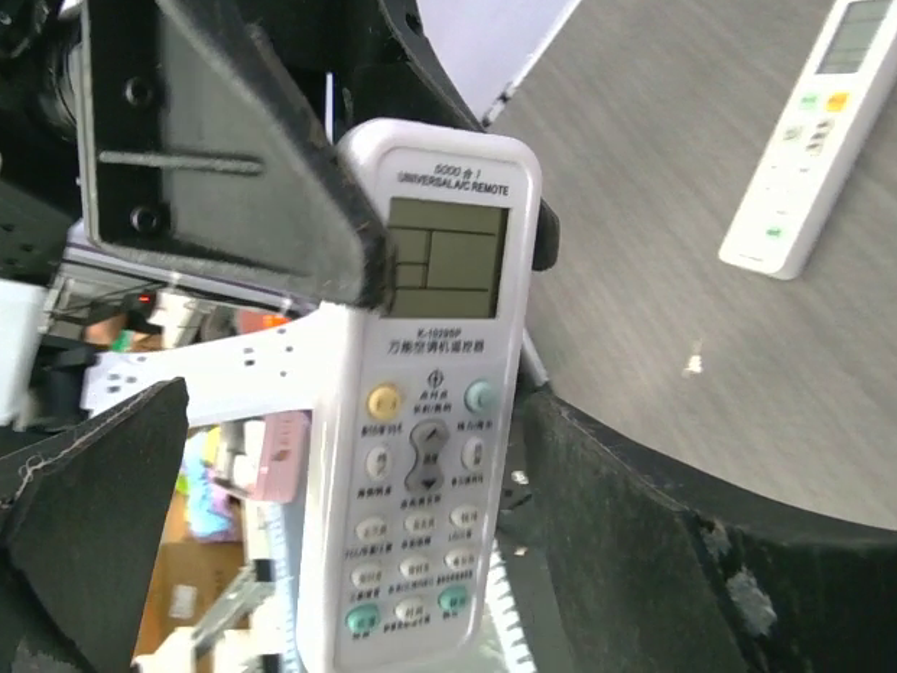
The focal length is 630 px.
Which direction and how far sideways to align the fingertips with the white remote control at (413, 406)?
Right 1.4cm
